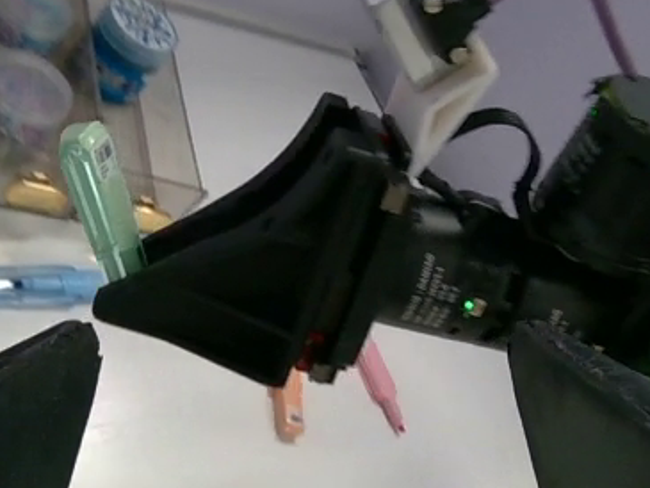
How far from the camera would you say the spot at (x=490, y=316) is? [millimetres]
271 mm.
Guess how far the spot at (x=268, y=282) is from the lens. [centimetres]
25.5 cm.
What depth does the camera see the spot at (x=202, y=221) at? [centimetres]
28.3 cm.
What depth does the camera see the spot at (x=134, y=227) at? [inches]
10.5 in.
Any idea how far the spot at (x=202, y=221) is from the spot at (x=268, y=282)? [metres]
0.046 m.
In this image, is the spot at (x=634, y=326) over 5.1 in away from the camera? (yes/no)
Yes.
